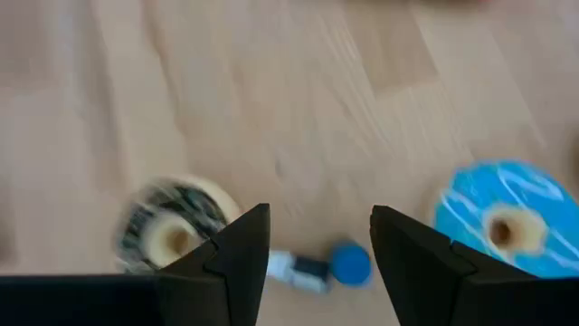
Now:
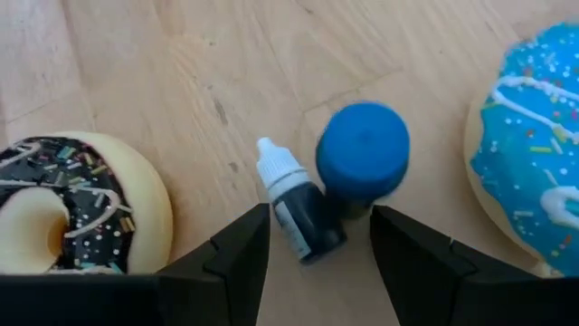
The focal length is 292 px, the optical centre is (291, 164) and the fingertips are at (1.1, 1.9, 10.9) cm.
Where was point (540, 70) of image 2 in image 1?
[468, 193]
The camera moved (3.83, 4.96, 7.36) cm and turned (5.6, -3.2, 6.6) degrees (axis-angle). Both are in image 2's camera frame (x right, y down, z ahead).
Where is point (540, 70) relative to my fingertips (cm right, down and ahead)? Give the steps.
Match in image 1: (468, 193)
Lens distortion: small
Corrected for the turn = (468, 193) rotated by (-5.6, 3.2, -6.6) degrees = (497, 201)
Parallax in y = 201 - 70 = 131 px
Pixels from centre = 201 - 164 = 37 px
Depth = (focal length · move down - pixels from centre · move ahead) / parallax = (292 · 4.96 - 37 · 7.36) / 131 = (1448.32 - 272.32) / 131 = 1176 / 131 = 9.0 cm
Right of the camera ≈ 7.8 cm
Down from the camera ≈ -3.0 cm
Offset = (right, down, depth) - fingertips = (7.8, -3.0, 9.0) - (1.1, 1.9, 10.9) = (6.7, -4.9, -1.9) cm
Between the fingers? no
